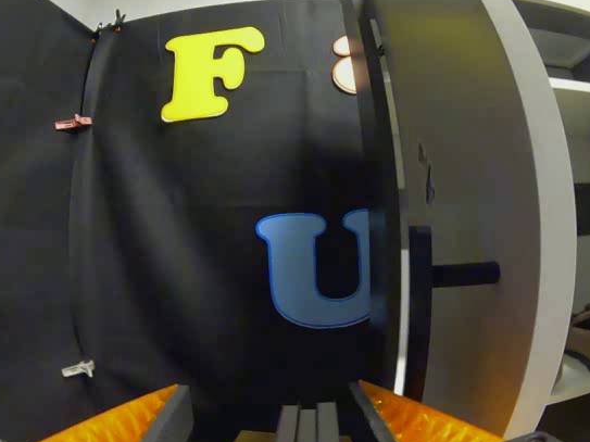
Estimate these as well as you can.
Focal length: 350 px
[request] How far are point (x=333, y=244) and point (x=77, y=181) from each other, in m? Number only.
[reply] 0.70
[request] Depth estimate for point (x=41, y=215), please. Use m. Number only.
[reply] 0.66
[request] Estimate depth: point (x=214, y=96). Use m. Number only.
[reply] 0.88
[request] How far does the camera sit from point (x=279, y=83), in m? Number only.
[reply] 0.89
